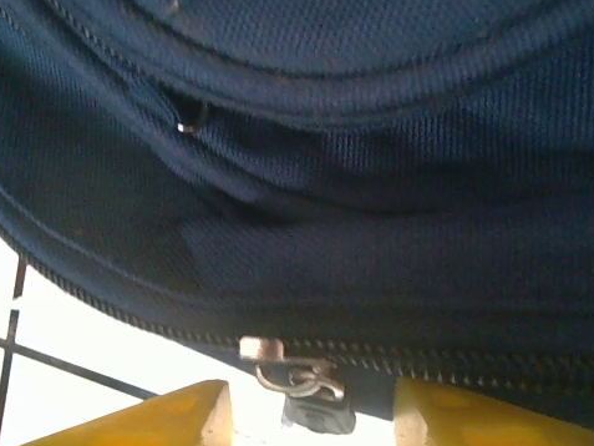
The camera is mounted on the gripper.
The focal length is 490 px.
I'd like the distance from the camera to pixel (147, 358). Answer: About 14.9 centimetres.
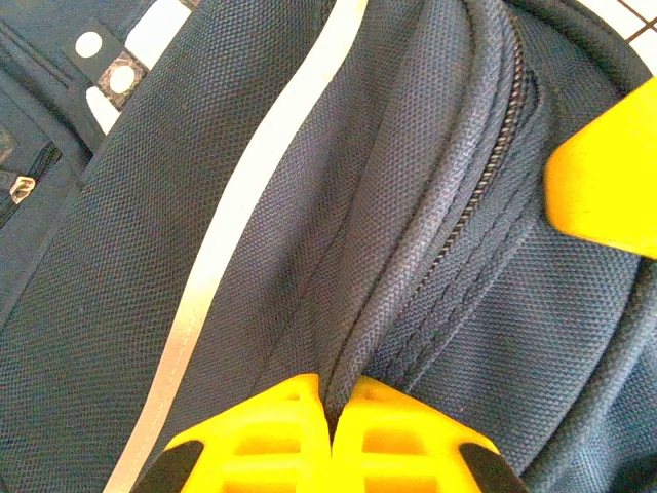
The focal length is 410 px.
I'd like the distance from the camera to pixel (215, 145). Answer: About 12.8 centimetres.
